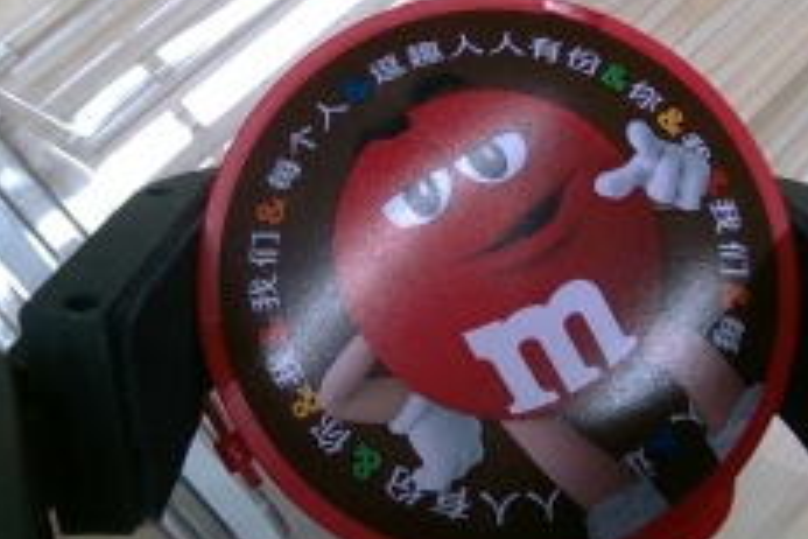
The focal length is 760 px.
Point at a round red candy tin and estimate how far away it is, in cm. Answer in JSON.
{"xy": [498, 278], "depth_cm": 6.8}
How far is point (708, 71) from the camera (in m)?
0.18
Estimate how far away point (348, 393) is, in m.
0.07
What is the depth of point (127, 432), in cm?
6.9
